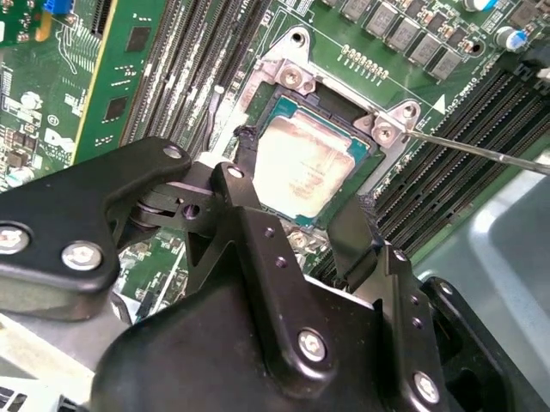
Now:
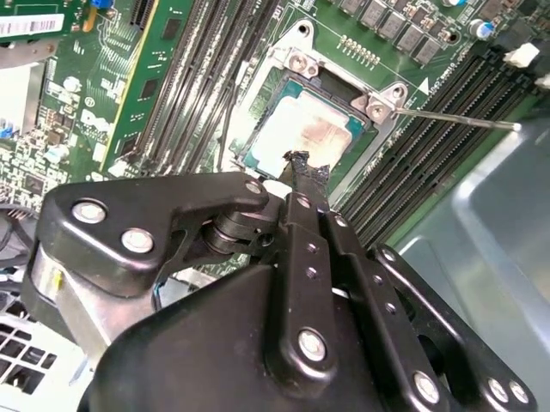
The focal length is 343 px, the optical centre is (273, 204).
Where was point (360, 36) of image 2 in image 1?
[365, 46]
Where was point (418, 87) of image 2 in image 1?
[433, 106]
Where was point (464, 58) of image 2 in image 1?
[488, 73]
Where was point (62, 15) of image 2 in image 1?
[2, 23]
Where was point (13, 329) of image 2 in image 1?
out of view
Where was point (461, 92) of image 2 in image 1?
[484, 111]
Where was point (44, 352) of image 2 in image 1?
[12, 392]
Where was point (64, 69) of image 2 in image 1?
[22, 82]
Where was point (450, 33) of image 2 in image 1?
[473, 42]
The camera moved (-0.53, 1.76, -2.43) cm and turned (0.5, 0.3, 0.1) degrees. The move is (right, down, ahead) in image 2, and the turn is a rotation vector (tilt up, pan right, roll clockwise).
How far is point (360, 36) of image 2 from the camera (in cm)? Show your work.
In image 1: (365, 46)
Lens distortion: small
Without the rotation = (365, 46) rotated by (-0.5, -0.3, -0.1) degrees = (362, 50)
Shift in y = 50 − 36 = 14 px
Pixels from centre = 50 − 204 = -154 px
Depth = (focal length × move down − pixels from centre × move ahead) ÷ shift = (343 × 1.76 − (-154) × (-2.43)) ÷ 14 = (603.68 − 374.22) ÷ 14 = 229.46 ÷ 14 = 16.4 cm
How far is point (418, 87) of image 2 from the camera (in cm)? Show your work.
In image 1: (433, 106)
Lens distortion: small
Without the rotation = (433, 106) rotated by (-0.5, -0.3, -0.1) degrees = (430, 109)
Shift in y = 109 − 87 = 22 px
Pixels from centre = 109 − 204 = -95 px
Depth = (focal length × move down − pixels from centre × move ahead) ÷ shift = (343 × 1.76 − (-95) × (-2.43)) ÷ 22 = (603.68 − 230.85) ÷ 22 = 372.83 ÷ 22 = 16.9 cm
